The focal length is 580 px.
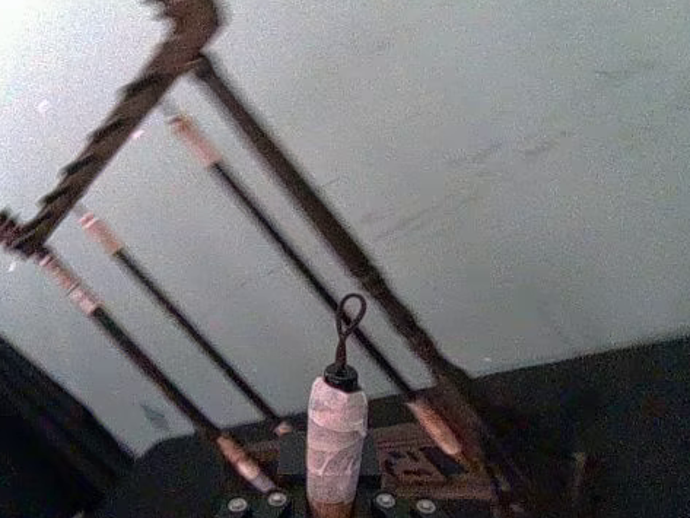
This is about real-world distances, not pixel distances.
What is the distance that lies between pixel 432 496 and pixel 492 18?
0.289m

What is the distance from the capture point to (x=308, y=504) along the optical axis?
0.140m

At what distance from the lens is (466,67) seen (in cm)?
36.1

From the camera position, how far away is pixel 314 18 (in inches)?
14.93

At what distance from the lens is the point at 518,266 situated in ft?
1.442

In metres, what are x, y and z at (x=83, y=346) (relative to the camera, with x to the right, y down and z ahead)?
(-0.415, 0.139, 0.880)

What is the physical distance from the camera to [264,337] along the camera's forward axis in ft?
2.107

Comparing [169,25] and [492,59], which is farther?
[492,59]

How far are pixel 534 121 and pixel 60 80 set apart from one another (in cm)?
42.1

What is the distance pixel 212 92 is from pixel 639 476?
0.320 m

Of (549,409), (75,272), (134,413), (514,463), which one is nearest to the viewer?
(514,463)

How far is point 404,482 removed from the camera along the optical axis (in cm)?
37.3

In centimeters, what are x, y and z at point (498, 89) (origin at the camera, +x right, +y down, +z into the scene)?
(9.4, -10.4, 36.2)

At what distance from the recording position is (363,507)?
139 mm

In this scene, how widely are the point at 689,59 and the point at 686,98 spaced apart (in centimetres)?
2.2

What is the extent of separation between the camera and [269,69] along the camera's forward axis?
0.419 metres

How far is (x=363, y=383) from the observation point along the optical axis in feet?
2.018

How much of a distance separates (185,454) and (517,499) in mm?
657

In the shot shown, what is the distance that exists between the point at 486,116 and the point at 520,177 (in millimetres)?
49

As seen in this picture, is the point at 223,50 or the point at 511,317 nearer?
the point at 223,50

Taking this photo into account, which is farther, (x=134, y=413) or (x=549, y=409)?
(x=134, y=413)

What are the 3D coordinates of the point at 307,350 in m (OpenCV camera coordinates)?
(-0.042, 0.100, 0.621)

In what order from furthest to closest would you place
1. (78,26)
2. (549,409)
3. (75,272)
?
(75,272), (78,26), (549,409)
